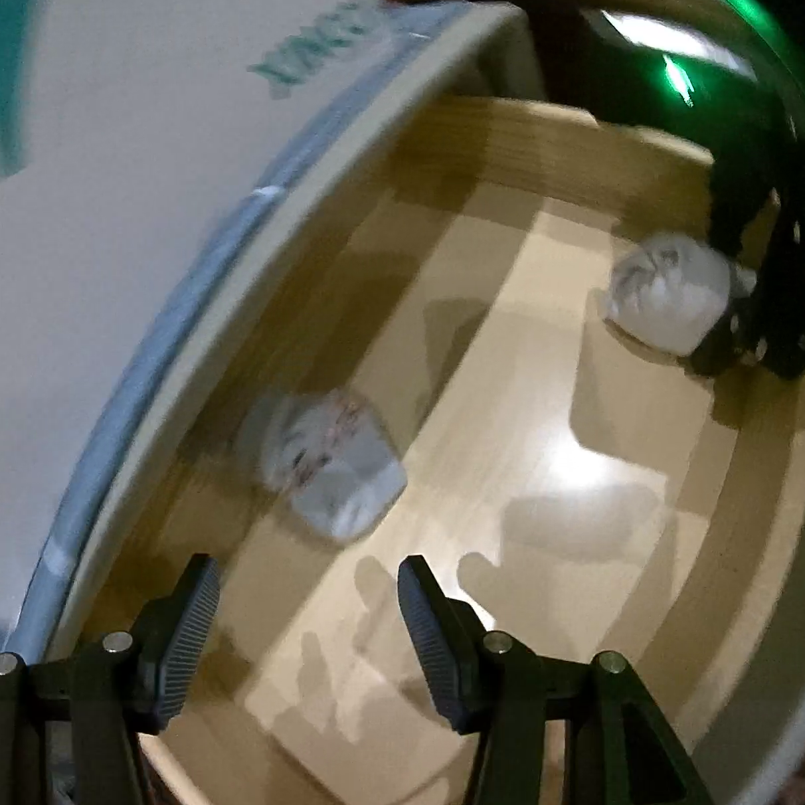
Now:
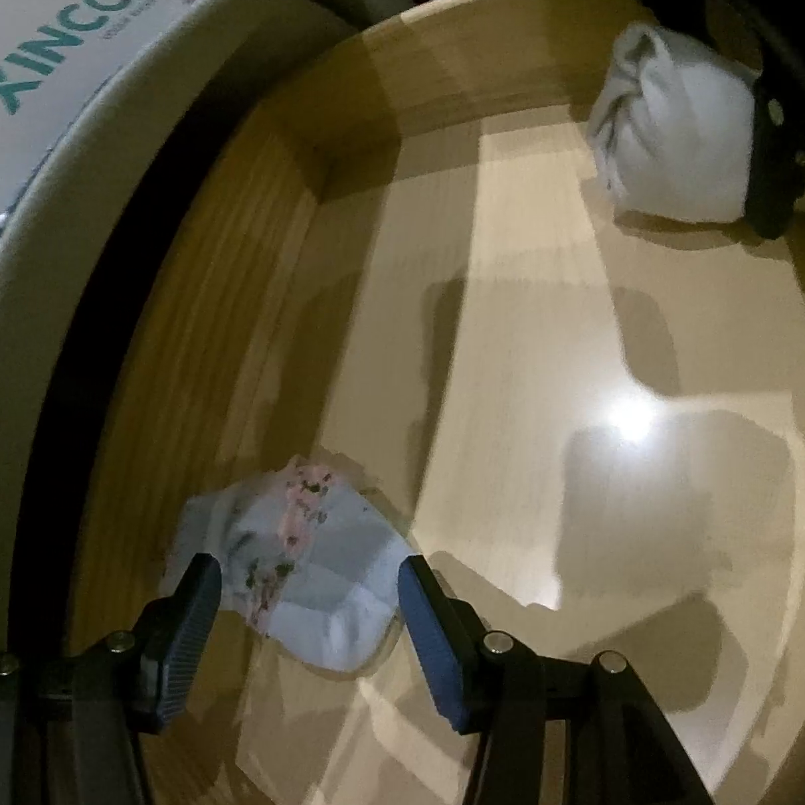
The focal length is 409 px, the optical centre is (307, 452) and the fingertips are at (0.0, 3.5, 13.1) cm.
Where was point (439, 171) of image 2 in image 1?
[498, 223]
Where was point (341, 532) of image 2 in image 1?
[362, 447]
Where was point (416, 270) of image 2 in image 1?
[456, 285]
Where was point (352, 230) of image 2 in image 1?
[417, 234]
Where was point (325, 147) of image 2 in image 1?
[415, 157]
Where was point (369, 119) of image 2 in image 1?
[462, 154]
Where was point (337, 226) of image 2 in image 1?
[403, 223]
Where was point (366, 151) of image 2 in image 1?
[445, 174]
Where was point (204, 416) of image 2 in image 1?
[267, 330]
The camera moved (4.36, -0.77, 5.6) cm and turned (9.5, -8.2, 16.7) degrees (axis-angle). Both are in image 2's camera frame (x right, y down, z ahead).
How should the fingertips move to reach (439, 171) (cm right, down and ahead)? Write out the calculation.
Match in image 1: (498, 223)
Lens distortion: too large to triangulate
Estimated depth ≈ 15.3 cm
Right of the camera ≈ 6.3 cm
Down from the camera ≈ -13.3 cm
Offset = (right, down, depth) - fingertips = (6.3, -13.3, 15.3) - (0.0, 3.5, 13.1) = (6.3, -16.8, 2.2) cm
Would closing now pinch that exact spot? no
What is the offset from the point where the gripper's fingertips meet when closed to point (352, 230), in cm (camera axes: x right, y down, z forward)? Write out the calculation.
Match in image 1: (417, 234)
Lens distortion: large, but it has little effect on this depth
With the camera's turn undone = (417, 234) rotated by (-9.5, 8.2, -16.7) degrees = (414, 279)
Shift in x = 414 - 352 = 62 px
Pixels from centre = 414 - 307 = 107 px
Depth = (focal length · move right - pixels from centre · move ahead) / shift = (409 · 4.36 - 107 · 5.6) / 62 = (1783.24 - 599.2) / 62 = 1184.04 / 62 = 19.1 cm
Right of the camera ≈ 2.4 cm
Down from the camera ≈ -11.6 cm
Offset = (right, down, depth) - fingertips = (2.4, -11.6, 19.1) - (0.0, 3.5, 13.1) = (2.4, -15.1, 6.0) cm
Would closing now pinch that exact spot? no
